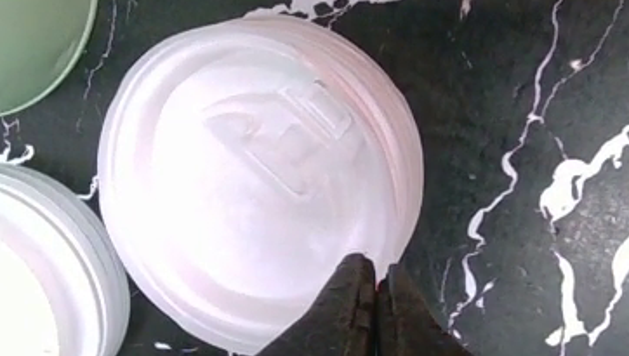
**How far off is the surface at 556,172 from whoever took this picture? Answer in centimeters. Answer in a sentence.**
The estimated depth of the surface at 556,172 from the camera is 22.5 cm.

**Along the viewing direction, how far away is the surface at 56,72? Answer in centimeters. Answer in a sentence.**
The range from the camera to the surface at 56,72 is 25.5 cm.

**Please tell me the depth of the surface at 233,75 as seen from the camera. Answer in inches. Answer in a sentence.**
The camera is separated from the surface at 233,75 by 8.0 in.

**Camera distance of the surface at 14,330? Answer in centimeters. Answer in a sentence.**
In this image, the depth of the surface at 14,330 is roughly 25.7 cm.

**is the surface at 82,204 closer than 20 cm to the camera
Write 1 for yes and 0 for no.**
0

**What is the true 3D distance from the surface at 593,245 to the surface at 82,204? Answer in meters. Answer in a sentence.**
The straight-line distance between the surface at 593,245 and the surface at 82,204 is 0.174 m.

